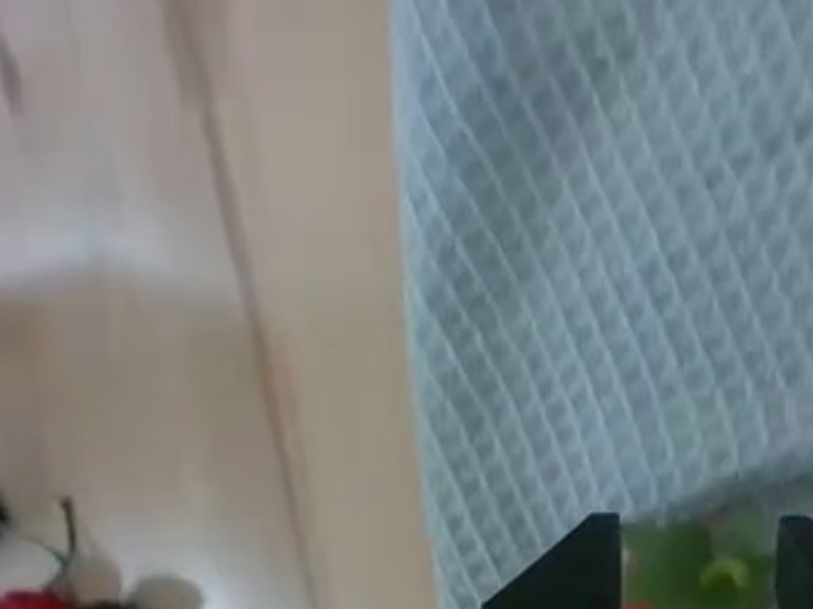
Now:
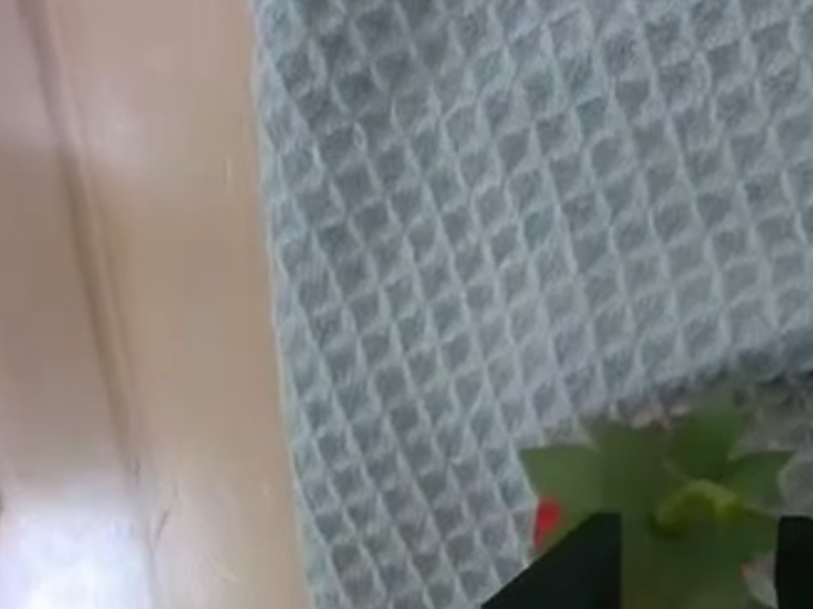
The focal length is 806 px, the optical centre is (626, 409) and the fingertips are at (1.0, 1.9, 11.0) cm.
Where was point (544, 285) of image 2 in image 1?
[609, 427]
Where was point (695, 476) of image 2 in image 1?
[723, 554]
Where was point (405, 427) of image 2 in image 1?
[517, 530]
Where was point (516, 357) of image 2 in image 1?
[593, 477]
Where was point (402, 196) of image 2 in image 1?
[508, 371]
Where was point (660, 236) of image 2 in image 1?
[687, 390]
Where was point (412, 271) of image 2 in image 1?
[517, 422]
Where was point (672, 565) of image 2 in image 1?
out of view
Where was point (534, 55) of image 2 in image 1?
[593, 274]
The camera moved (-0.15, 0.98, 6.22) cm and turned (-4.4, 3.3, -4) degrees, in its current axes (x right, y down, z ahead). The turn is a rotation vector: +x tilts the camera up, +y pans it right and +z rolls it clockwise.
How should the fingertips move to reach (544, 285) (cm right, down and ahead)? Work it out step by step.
Match in image 1: (609, 427)
Lens distortion: small
Without the rotation = (609, 427) rotated by (4.4, -3.3, 4) degrees = (563, 362)
Parallax in y = 362 - 285 = 77 px
Pixels from centre = 362 - 409 = -47 px
Depth = (focal length · move down - pixels from centre · move ahead) / parallax = (806 · 0.98 - (-47) · 6.22) / 77 = (789.88 - (-292.34)) / 77 = 1082.22 / 77 = 14.1 cm
Right of the camera = (x - centre x) · depth / focal length = (544 - 626) · 14.1 / 806 = -1.4 cm
Down from the camera = (y - centre y) · depth / focal length = (285 - 409) · 14.1 / 806 = -2.2 cm
From the fingertips = (right, down, depth) - fingertips = (-1.4, -2.2, 14.1) - (1.0, 1.9, 11.0) = (-2.4, -4.1, 3.1) cm
Would closing now pinch that exact spot? no
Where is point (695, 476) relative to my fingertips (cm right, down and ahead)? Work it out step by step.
Match in image 1: (723, 554)
Lens distortion: small
Without the rotation = (723, 554) rotated by (4.4, -3.3, 4) degrees = (667, 495)
Parallax in x = 667 - 695 = -28 px
Pixels from centre = 667 - 626 = 41 px
Depth = (focal length · move right - pixels from centre · move ahead) / parallax = (806 · (-0.15) - 41 · 6.22) / (-28) = (-120.9 - 255.02) / (-28) = -375.92 / (-28) = 13.4 cm
Right of the camera = (x - centre x) · depth / focal length = (695 - 626) · 13.4 / 806 = 1.1 cm
Down from the camera = (y - centre y) · depth / focal length = (476 - 409) · 13.4 / 806 = 1.1 cm
From the fingertips = (right, down, depth) - fingertips = (1.1, 1.1, 13.4) - (1.0, 1.9, 11.0) = (0.1, -0.8, 2.4) cm
Would closing now pinch that exact spot? no
